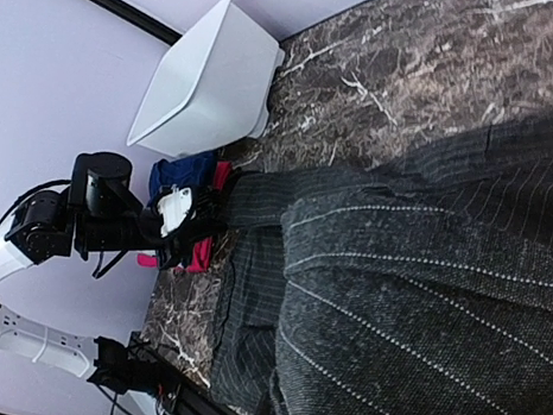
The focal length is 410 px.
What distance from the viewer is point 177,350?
2.348ft

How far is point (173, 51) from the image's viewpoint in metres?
0.937

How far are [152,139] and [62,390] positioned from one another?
2.018 ft

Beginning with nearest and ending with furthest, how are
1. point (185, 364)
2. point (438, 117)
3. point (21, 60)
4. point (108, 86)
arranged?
point (438, 117), point (185, 364), point (21, 60), point (108, 86)

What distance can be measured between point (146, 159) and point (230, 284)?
43.6 centimetres

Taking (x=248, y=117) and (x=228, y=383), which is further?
(x=248, y=117)

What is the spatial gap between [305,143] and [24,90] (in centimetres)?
64.3

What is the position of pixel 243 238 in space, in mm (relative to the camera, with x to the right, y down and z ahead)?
(-53, 50, 663)

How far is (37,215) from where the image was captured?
0.423 meters

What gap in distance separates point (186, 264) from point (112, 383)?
258mm

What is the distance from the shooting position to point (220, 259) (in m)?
0.712

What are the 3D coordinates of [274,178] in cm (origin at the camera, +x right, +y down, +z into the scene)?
(-0.3, -4.3, 60.8)

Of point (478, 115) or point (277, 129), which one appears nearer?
point (478, 115)

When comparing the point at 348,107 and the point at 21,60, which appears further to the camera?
the point at 21,60

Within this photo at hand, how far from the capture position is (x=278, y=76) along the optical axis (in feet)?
2.613

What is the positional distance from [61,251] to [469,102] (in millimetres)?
511

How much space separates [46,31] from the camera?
2.585 feet

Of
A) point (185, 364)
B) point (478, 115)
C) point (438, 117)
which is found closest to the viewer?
point (478, 115)

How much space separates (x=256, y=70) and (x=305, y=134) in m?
0.193

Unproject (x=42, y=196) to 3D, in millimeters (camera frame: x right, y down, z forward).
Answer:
(-293, -12, 452)

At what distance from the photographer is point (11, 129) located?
2.456 ft

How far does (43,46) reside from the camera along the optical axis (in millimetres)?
786

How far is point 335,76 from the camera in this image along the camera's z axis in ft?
2.104
